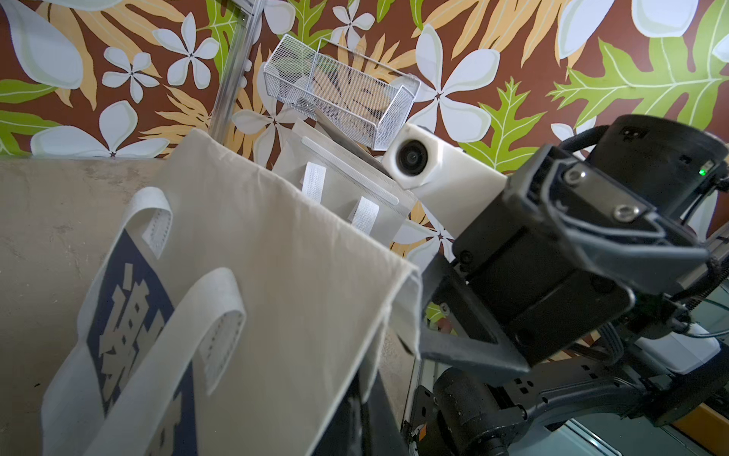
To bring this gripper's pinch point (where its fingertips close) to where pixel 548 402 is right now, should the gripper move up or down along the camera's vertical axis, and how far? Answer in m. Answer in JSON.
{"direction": "down", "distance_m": 0.131}

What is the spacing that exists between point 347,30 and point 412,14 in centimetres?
14.3

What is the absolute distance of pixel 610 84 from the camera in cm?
42.8

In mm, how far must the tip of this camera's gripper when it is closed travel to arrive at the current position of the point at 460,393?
269

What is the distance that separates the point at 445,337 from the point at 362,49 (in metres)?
0.61

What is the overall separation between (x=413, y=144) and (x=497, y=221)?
0.07m

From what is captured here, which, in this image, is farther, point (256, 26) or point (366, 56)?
point (256, 26)

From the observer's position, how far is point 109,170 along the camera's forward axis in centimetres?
49.0

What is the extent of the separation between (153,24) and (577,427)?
3.931 ft

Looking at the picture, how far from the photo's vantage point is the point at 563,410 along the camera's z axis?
28.6 centimetres

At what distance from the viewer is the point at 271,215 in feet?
0.32

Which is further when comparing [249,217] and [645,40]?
[645,40]

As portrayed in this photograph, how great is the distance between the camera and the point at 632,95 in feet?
1.38

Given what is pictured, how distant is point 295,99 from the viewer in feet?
1.64

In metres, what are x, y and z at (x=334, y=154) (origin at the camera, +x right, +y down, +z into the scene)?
(-0.036, -0.085, 0.335)

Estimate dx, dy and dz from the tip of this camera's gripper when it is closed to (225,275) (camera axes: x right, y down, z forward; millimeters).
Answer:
(-51, -33, 0)

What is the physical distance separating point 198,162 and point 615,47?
62.5 cm

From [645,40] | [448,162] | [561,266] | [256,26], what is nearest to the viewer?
[561,266]

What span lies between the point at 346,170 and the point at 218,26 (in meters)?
0.56

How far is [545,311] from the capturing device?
0.12 metres

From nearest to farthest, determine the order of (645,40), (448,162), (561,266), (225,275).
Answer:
(225,275) < (561,266) < (448,162) < (645,40)

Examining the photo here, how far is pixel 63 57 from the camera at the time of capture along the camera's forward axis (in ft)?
1.38

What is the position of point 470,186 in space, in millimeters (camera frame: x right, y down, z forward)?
(70, -23, 166)

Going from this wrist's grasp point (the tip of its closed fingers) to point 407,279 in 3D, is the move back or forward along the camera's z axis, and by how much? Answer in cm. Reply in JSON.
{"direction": "back", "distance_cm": 2.7}

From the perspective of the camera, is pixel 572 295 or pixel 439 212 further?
pixel 439 212

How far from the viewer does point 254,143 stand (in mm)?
714

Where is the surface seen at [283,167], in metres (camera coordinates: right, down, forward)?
(-0.109, -0.074, 0.357)
